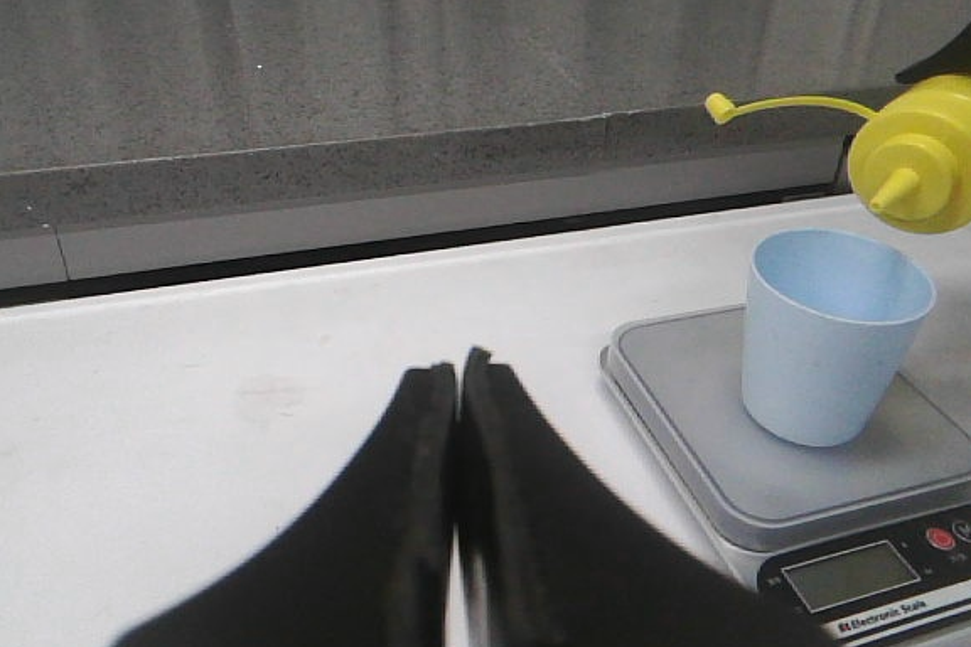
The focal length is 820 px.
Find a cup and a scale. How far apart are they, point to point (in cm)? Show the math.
Cup: at (823, 329), depth ≈ 34.8 cm
Scale: at (869, 531), depth ≈ 37.0 cm
Offset across the image ≈ 9.7 cm
Depth offset = 37.0 − 34.8 = 2.2 cm
Straight-line distance = √(offset across the image² + depth offset²) = √(9.7² + 2.2²) = 9.9 cm
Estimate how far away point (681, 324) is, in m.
0.471
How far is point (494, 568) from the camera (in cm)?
8.2
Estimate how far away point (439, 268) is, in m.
0.586
